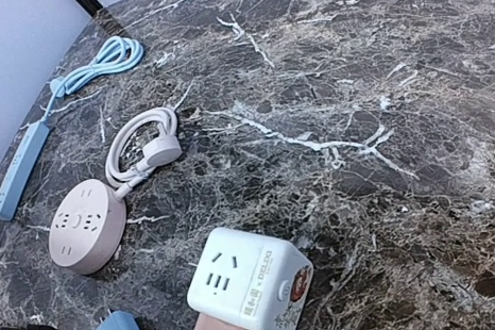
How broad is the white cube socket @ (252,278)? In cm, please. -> 7.4 cm wide.
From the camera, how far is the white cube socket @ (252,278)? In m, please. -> Looks like 0.207 m.
